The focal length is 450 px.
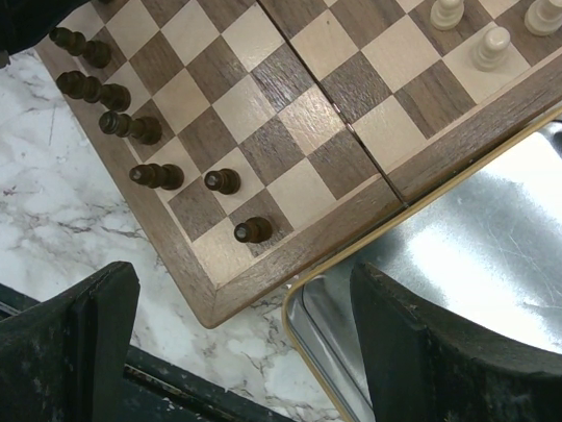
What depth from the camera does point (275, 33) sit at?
26.3 centimetres

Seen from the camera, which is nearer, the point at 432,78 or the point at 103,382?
the point at 103,382

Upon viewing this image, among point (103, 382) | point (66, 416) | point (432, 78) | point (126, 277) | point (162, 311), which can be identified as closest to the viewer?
point (66, 416)

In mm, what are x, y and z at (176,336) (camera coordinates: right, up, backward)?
(-75, -89, -317)

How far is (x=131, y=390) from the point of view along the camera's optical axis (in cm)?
32.8

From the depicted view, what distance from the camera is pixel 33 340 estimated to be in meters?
0.081

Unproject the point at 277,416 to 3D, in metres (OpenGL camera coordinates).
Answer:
(-0.003, -0.138, -0.301)

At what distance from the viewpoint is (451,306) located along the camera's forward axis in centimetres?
26.2

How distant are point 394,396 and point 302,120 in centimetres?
18.4

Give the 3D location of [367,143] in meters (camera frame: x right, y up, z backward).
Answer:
(0.047, 0.037, -0.251)

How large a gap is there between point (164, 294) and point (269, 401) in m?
0.103

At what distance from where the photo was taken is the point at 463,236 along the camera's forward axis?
0.848 feet

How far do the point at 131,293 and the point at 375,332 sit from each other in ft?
0.249

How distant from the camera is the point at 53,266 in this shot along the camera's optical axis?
0.343m

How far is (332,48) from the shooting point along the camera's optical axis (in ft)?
0.836

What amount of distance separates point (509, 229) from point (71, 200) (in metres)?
0.298

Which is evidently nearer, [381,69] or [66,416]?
[66,416]

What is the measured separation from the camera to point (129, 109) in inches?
11.48

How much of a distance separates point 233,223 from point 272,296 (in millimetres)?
58

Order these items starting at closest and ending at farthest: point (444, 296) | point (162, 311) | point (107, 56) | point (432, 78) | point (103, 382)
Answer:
point (103, 382) → point (432, 78) → point (444, 296) → point (107, 56) → point (162, 311)

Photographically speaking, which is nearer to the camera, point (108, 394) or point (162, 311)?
point (108, 394)

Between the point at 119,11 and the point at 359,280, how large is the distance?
0.251 metres

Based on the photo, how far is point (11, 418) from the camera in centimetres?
7.3
